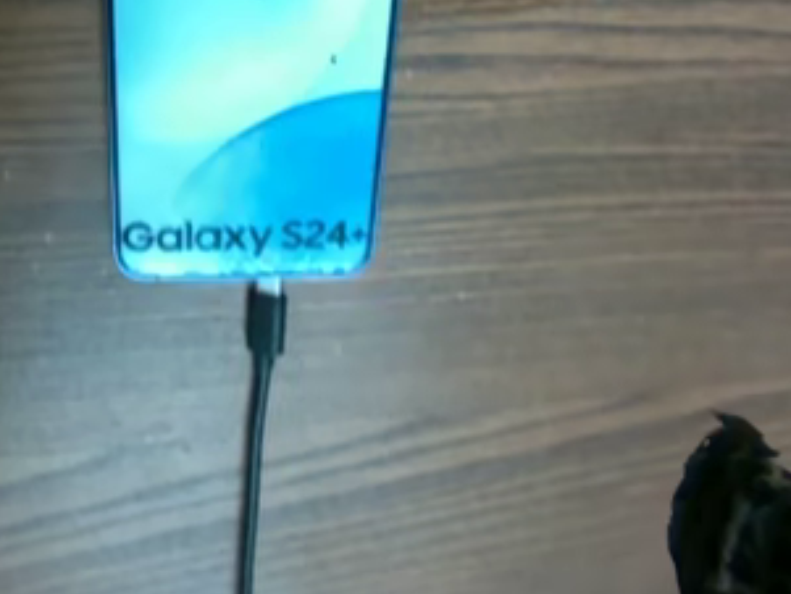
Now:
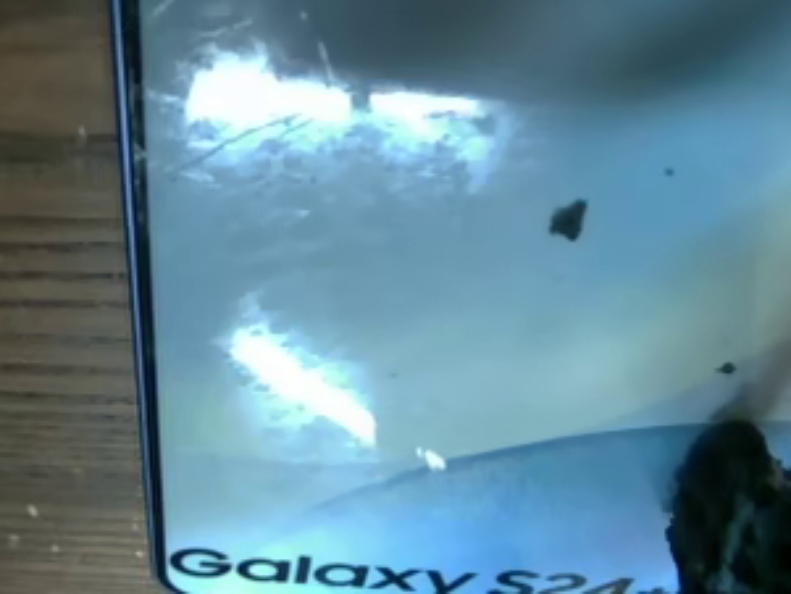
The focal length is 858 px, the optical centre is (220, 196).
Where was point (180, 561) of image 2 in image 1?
[128, 236]
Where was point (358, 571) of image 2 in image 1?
[216, 233]
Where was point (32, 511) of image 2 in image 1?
[48, 239]
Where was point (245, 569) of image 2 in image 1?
[161, 239]
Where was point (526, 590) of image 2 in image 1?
[299, 239]
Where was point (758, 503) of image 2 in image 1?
on the gripper
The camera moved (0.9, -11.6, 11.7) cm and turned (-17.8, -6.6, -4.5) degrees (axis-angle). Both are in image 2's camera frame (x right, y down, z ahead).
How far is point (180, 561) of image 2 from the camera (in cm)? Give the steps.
Match in image 1: (128, 236)
Lens distortion: small
Corrected for the turn = (128, 236) rotated by (17.8, 6.6, 4.5) degrees = (234, -39)
Disparity in y = -39 - 561 = -600 px
Pixels from centre = -39 - 196 = -235 px
Depth = (focal length * move down - pixels from centre * move ahead) / disparity = (858 * (-11.6) - (-235) * 11.7) / (-600) = (-9952.8 - (-2749.5)) / (-600) = -7203.3 / (-600) = 12.0 cm
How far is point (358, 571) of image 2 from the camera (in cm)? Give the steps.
Match in image 1: (216, 233)
Lens distortion: small
Corrected for the turn = (216, 233) rotated by (17.8, 6.6, 4.5) degrees = (325, -36)
Disparity in y = -36 - 571 = -607 px
Pixels from centre = -36 - 196 = -232 px
Depth = (focal length * move down - pixels from centre * move ahead) / disparity = (858 * (-11.6) - (-232) * 11.7) / (-607) = (-9952.8 - (-2714.4)) / (-607) = -7238.4 / (-607) = 11.9 cm
